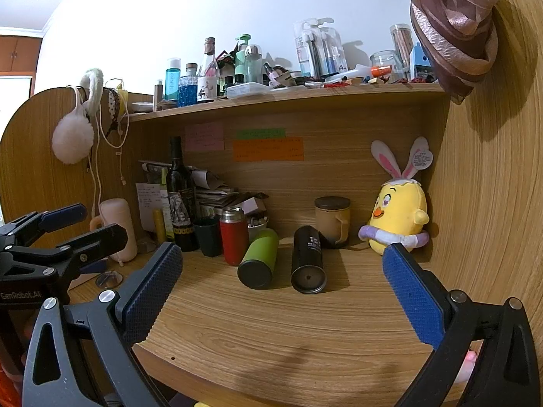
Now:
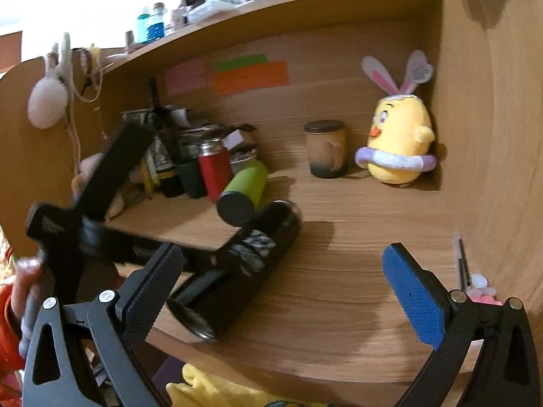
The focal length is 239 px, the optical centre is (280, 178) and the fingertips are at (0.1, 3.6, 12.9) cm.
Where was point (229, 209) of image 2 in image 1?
[248, 274]
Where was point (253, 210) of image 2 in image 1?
[270, 277]
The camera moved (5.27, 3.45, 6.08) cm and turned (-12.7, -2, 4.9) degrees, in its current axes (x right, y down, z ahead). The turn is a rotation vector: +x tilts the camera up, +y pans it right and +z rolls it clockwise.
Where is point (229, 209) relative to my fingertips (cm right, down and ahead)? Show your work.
Match in image 1: (248, 274)
Lens distortion: small
With the camera's turn undone = (248, 274) rotated by (12.7, 2, -4.9) degrees = (264, 218)
Shift in x = 264 - 229 = 35 px
Pixels from centre = 264 - 280 = -16 px
Depth = (focal length * move right - pixels from centre * move ahead) / shift = (239 * 5.27 - (-16) * 6.08) / 35 = (1259.53 - (-97.28)) / 35 = 1356.81 / 35 = 38.8 cm
Right of the camera ~ -8.6 cm
Down from the camera ~ 5.2 cm
From the fingertips = (right, down, depth) - fingertips = (-8.6, 5.2, 38.8) - (0.1, 3.6, 12.9) = (-8.7, 1.6, 25.9) cm
Is that point where the fingertips would close? no
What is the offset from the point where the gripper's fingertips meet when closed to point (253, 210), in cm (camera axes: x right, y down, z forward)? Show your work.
Match in image 1: (270, 277)
Lens distortion: small
With the camera's turn undone = (270, 277) rotated by (12.7, 2, -4.9) degrees = (285, 219)
Shift in x = 285 - 253 = 32 px
Pixels from centre = 285 - 280 = 5 px
Depth = (focal length * move right - pixels from centre * move ahead) / shift = (239 * 5.27 - 5 * 6.08) / 32 = (1259.53 - 30.4) / 32 = 1229.13 / 32 = 38.4 cm
Right of the camera ~ -4.5 cm
Down from the camera ~ 5.1 cm
From the fingertips = (right, down, depth) - fingertips = (-4.5, 5.1, 38.4) - (0.1, 3.6, 12.9) = (-4.6, 1.5, 25.5) cm
Is that point where the fingertips would close? no
